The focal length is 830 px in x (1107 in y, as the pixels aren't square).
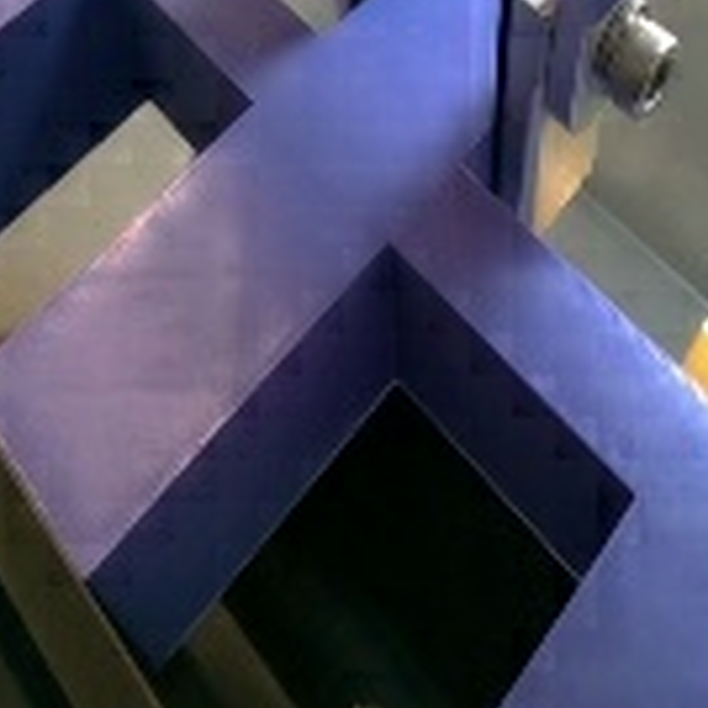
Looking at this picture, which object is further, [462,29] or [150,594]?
[462,29]

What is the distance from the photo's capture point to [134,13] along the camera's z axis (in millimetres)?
223

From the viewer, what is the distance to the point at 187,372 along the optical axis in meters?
0.164

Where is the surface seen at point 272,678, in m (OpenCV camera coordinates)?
(-0.014, 0.042, 0.147)

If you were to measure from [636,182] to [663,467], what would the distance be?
427mm

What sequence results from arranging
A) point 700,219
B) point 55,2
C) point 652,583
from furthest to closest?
1. point 700,219
2. point 55,2
3. point 652,583

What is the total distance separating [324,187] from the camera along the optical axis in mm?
179

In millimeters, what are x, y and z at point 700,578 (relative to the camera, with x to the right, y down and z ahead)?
(60, 29, 140)

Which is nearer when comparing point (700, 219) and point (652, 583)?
point (652, 583)

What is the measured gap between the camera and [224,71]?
0.645ft

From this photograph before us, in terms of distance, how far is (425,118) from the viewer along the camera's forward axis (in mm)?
184

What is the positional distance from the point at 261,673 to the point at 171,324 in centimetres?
5.5

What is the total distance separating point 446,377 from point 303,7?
0.295 meters

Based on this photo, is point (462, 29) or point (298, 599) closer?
point (298, 599)

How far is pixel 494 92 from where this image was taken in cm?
18.6

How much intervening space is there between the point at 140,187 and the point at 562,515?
15.7 cm

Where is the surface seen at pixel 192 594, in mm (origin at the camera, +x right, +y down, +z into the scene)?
(-34, 38, 179)

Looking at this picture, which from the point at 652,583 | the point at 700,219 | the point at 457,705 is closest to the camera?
the point at 652,583

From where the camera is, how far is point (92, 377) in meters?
0.164

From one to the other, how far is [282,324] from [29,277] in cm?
7.5

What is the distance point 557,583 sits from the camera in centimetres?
14.5

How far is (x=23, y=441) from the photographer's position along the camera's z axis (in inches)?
6.31

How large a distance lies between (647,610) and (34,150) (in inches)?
7.38
